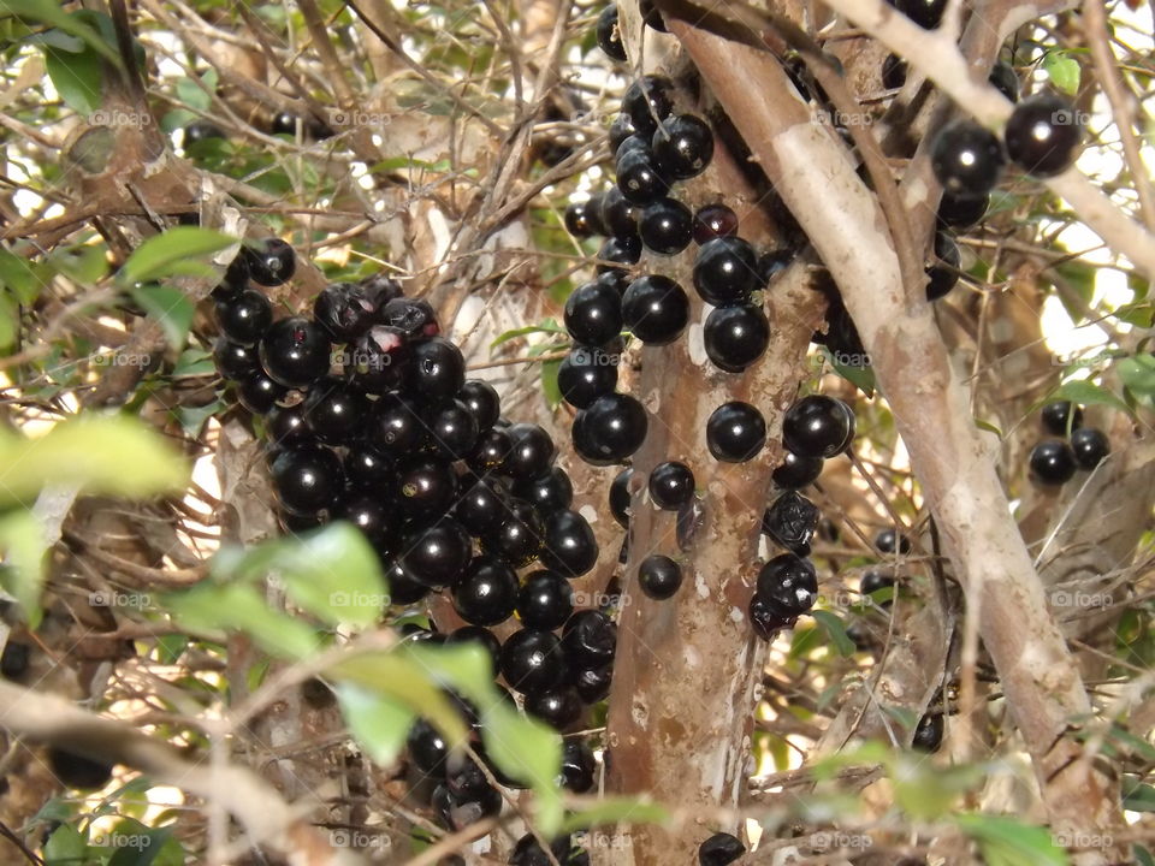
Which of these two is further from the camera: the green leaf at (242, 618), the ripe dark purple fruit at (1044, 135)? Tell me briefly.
My answer is the ripe dark purple fruit.
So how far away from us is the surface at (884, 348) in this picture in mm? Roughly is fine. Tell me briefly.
Roughly 526 millimetres.
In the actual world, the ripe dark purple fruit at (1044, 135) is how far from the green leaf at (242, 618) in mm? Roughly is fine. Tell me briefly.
About 252 millimetres, straight-line.
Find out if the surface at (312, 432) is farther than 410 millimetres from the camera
Yes
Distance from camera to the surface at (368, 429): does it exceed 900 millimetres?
No
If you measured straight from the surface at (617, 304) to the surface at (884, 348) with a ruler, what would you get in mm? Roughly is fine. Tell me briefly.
About 206 millimetres apart.
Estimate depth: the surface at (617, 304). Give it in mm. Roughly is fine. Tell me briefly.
Close to 716 millimetres.
